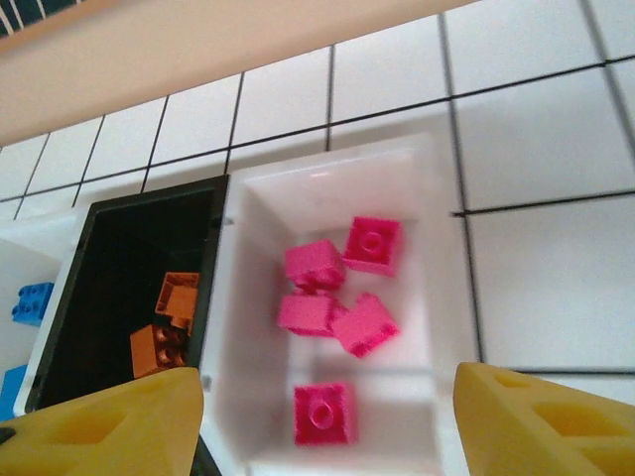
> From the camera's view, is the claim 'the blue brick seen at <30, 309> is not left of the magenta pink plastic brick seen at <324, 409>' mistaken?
Yes
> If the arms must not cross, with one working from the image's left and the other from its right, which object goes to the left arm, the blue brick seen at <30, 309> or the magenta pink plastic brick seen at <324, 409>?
The blue brick
